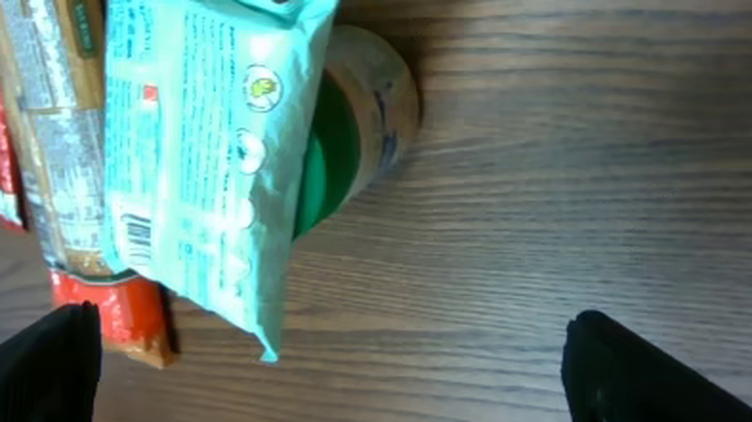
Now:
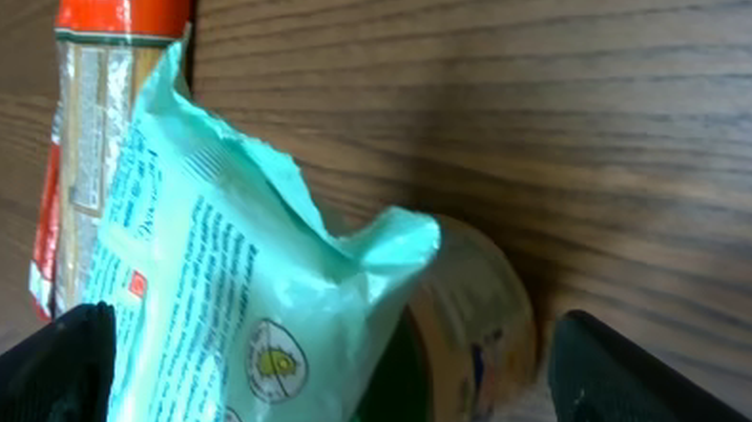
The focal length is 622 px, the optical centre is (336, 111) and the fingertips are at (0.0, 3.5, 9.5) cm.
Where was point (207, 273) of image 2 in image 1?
[203, 58]
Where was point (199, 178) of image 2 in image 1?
[182, 0]
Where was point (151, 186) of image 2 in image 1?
[143, 21]
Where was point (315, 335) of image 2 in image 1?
[282, 62]
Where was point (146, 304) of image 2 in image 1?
[160, 103]
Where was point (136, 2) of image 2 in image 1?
out of view
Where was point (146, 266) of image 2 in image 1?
[152, 78]
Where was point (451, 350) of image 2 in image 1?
[360, 93]
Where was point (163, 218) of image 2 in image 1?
[160, 38]
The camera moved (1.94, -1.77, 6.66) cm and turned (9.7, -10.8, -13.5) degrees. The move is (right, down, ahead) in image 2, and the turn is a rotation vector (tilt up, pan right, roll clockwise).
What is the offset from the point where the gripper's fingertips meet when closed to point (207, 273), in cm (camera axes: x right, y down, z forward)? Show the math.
In image 1: (203, 58)
Lens distortion: small
With the camera's turn undone = (203, 58) rotated by (-9.7, 10.8, 13.5) degrees = (325, 148)
Disparity in y = 148 - 273 = -125 px
Pixels from centre = 148 - 111 = 37 px
Depth = (focal length * move down - pixels from centre * move ahead) / disparity = (622 * (-1.77) - 37 * 6.66) / (-125) = (-1100.94 - 246.42) / (-125) = -1347.36 / (-125) = 10.8 cm
Right of the camera = (x - centre x) * depth / focal length = (207 - 336) * 10.8 / 622 = -2.2 cm
Down from the camera = (y - centre y) * depth / focal length = (273 - 111) * 10.8 / 622 = 2.8 cm
Offset = (right, down, depth) - fingertips = (-2.2, 2.8, 10.8) - (0.0, 3.5, 9.5) = (-2.2, -0.7, 1.3) cm
Would closing now pinch that exact spot? maybe
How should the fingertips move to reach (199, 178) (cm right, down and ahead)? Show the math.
In image 1: (182, 0)
Lens distortion: small
With the camera's turn undone = (182, 0) rotated by (-9.7, 10.8, 13.5) degrees = (320, 89)
Disparity in x = 320 - 199 = 121 px
Pixels from centre = 320 - 336 = -16 px
Depth = (focal length * move right - pixels from centre * move ahead) / disparity = (622 * 1.94 - (-16) * 6.66) / 121 = (1206.68 - (-106.56)) / 121 = 1313.24 / 121 = 10.9 cm
Right of the camera = (x - centre x) * depth / focal length = (199 - 336) * 10.9 / 622 = -2.4 cm
Down from the camera = (y - centre y) * depth / focal length = (178 - 111) * 10.9 / 622 = 1.2 cm
Offset = (right, down, depth) - fingertips = (-2.4, 1.2, 10.9) - (0.0, 3.5, 9.5) = (-2.4, -2.3, 1.4) cm
Would closing now pinch that exact spot? no
